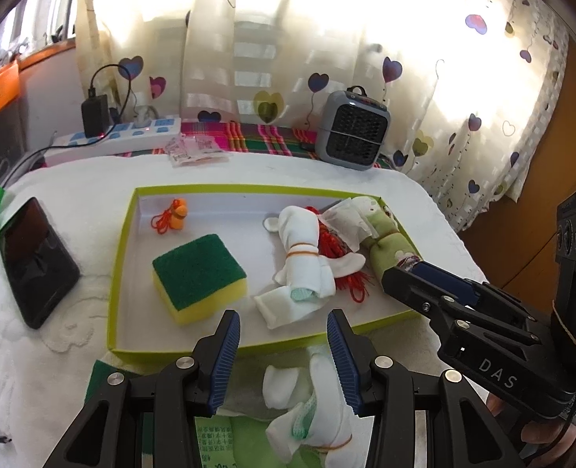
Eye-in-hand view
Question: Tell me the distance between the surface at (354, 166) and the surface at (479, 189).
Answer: Around 24.2 inches.

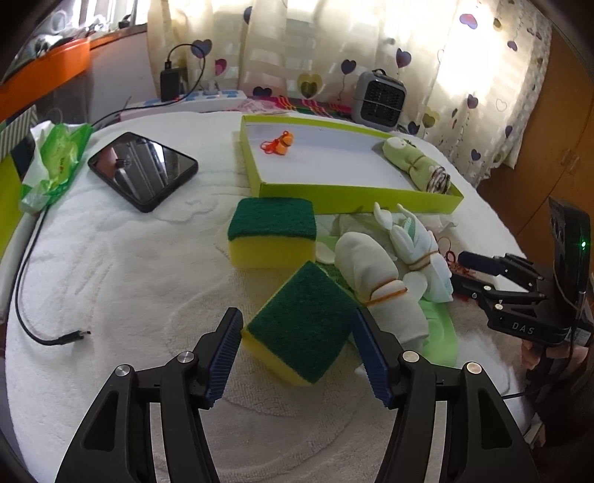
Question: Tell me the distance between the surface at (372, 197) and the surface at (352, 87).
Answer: Around 18.7 inches.

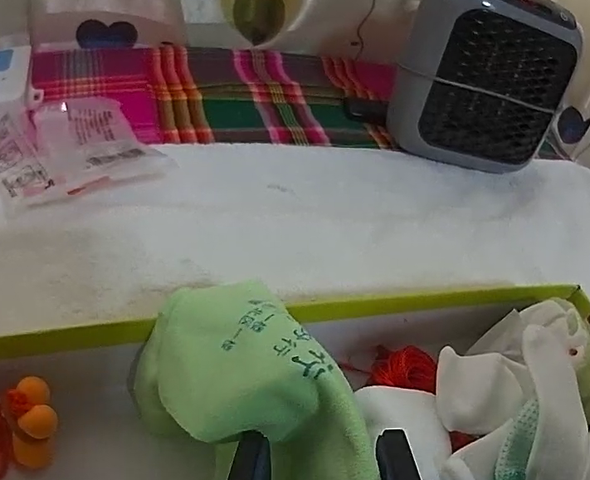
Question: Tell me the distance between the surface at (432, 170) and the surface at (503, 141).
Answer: Around 2.1 inches.

